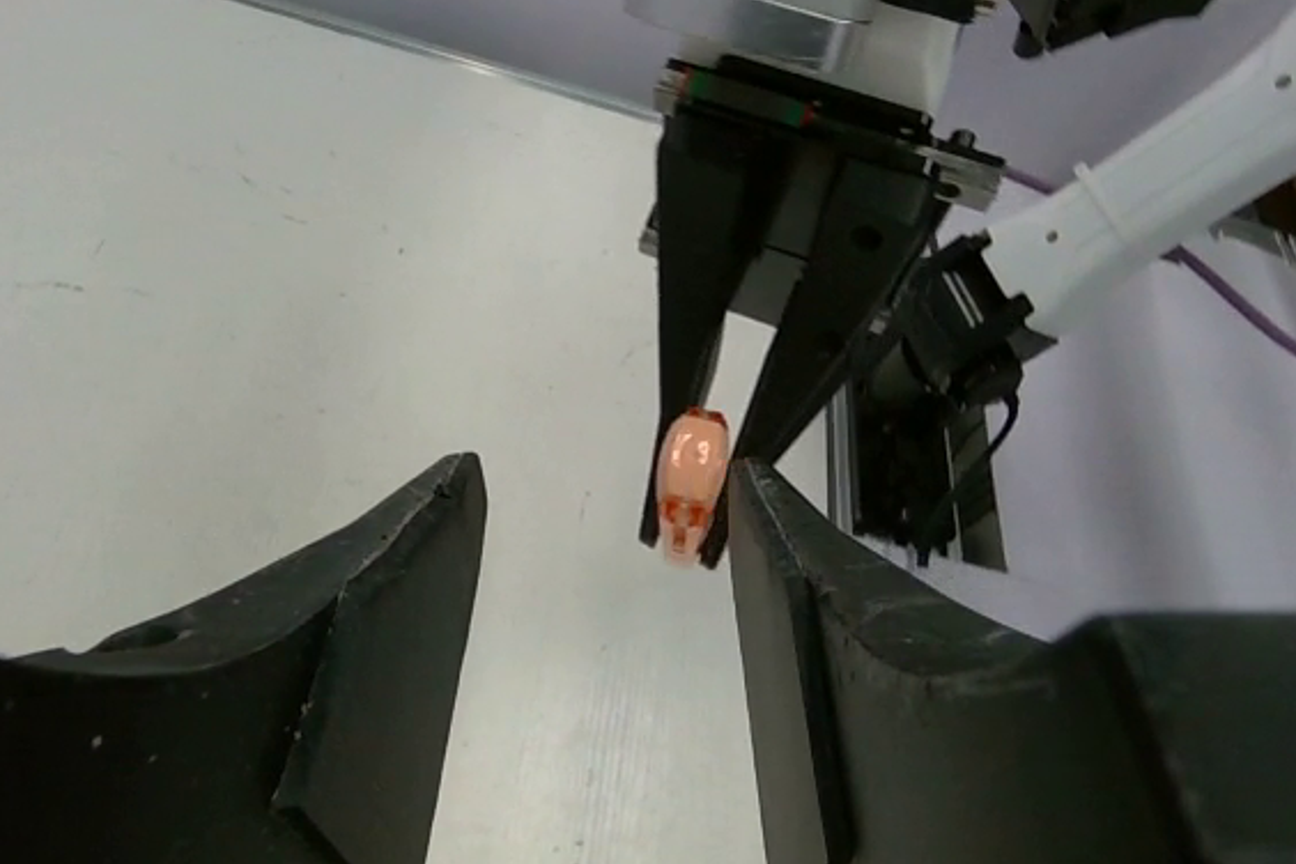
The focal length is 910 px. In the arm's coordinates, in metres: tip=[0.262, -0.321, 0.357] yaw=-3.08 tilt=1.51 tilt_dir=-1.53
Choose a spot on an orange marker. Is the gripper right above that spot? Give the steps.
Orange marker: pixel (695, 446)
Spot straight below the gripper: (429, 821)
Offset right in the picture ≈ 0.028 m
Offset up in the picture ≈ 0.028 m
Picture right, in the arm's axes = (cos(yaw), sin(yaw)) = (cos(-3.08), sin(-3.08)) = (-0.998, -0.062)
Picture up, in the arm's axes = (-sin(yaw), cos(yaw)) = (0.062, -0.998)
Move = offset right × picture right + offset up × picture up = 0.028 × (-0.998, -0.062) + 0.028 × (0.062, -0.998) = (-0.026, -0.030) m
New position = tip + move = (0.262, -0.321) + (-0.026, -0.030) = (0.236, -0.351) m
Distance to move = √((-0.026)² + (-0.030)²) = 0.040 m
Lined up (within 0.02 m)? 0.040 ≥ 0.02, so no
